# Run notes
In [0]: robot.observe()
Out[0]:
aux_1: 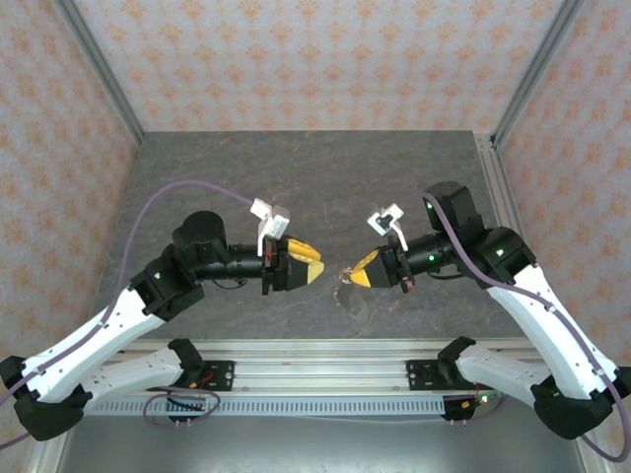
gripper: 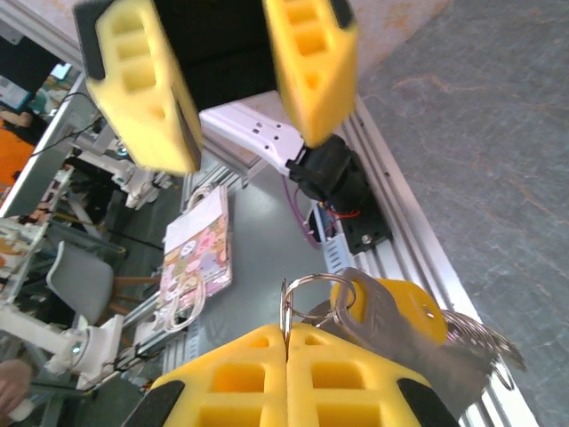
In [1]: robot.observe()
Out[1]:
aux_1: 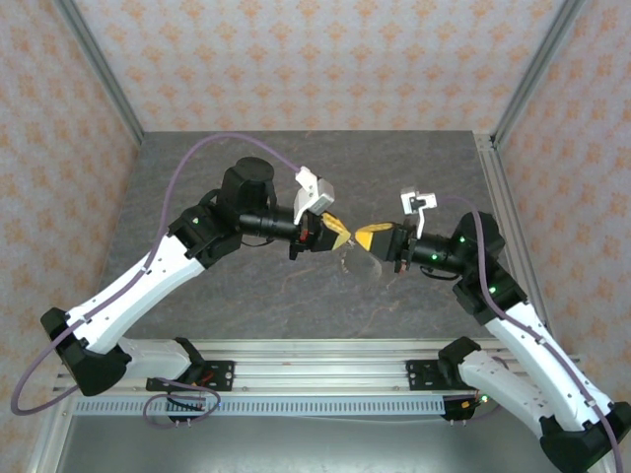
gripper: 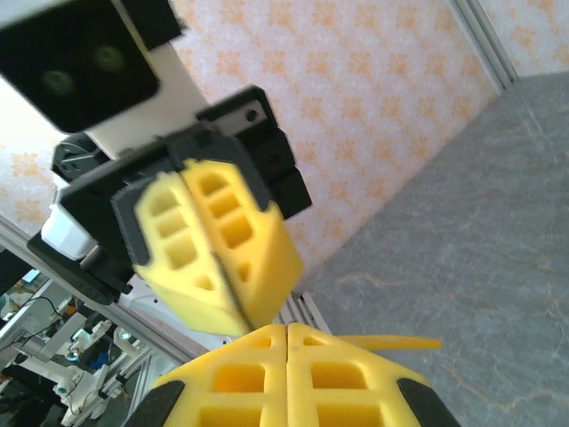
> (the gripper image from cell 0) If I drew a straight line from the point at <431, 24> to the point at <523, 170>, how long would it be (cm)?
~38.6cm
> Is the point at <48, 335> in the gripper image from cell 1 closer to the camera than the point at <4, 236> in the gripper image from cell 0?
yep
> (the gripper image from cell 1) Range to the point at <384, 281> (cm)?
~63.3cm
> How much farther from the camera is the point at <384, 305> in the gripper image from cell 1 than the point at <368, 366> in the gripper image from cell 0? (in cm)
52.3cm
